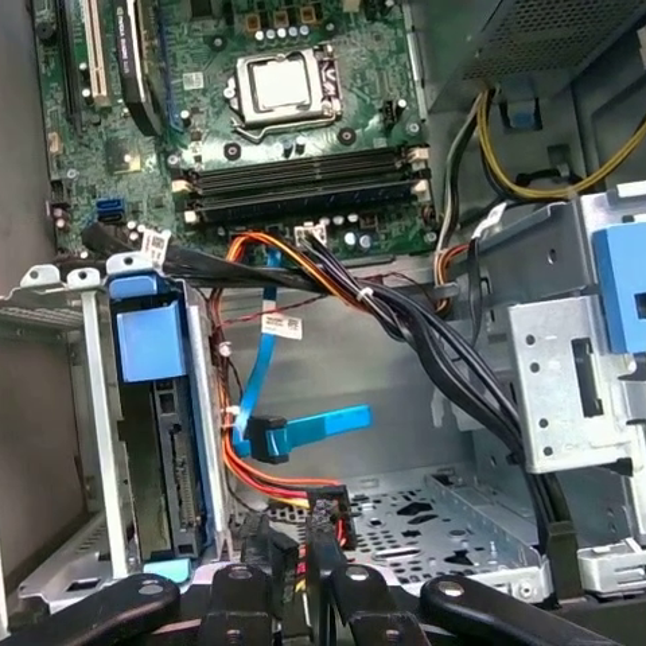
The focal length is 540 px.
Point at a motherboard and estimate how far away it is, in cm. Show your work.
Position in the image: (207, 120)
Opposite edges: (46, 130), (423, 130)
Size in pixels = 423 − 46 = 377 px
Actual size ≈ 24.5 cm
Distance = focal length × actual size ÷ size in pixels = 540 × 24.5 ÷ 377 = 35.1 cm
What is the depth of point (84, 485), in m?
0.337
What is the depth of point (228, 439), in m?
0.264
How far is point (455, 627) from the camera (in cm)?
10.1
